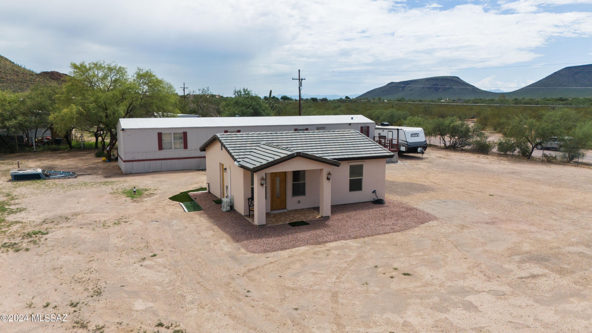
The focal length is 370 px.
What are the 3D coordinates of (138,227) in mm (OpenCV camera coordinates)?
(-5270, 2038, 12344)

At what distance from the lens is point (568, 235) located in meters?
11.8

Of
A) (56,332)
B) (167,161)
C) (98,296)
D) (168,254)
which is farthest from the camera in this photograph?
(167,161)

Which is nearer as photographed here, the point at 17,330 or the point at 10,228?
the point at 17,330

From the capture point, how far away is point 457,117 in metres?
56.2

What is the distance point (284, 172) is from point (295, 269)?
5.33 metres

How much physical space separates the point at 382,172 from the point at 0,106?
2999 centimetres

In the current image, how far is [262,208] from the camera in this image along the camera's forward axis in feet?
40.4

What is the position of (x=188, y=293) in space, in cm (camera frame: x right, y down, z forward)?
(-232, 274, 797)

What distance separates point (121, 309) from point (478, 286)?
763cm

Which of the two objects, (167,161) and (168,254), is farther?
(167,161)

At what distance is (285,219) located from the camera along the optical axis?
13.2 meters

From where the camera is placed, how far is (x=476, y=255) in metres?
10.2

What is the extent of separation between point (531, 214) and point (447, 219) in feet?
11.8

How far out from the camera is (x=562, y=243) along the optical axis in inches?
439

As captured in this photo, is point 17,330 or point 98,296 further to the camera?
point 98,296

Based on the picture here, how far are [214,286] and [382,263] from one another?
4.28 meters

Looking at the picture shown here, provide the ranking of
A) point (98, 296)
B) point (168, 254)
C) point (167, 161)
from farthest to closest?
point (167, 161)
point (168, 254)
point (98, 296)

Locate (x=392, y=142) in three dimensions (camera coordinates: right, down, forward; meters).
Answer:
(7.91, -1.94, 30.09)

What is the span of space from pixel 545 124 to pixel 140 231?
28.0 m

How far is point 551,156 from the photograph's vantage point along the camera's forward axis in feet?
89.5

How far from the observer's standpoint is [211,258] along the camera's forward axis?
9.89 m

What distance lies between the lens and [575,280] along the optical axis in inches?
344
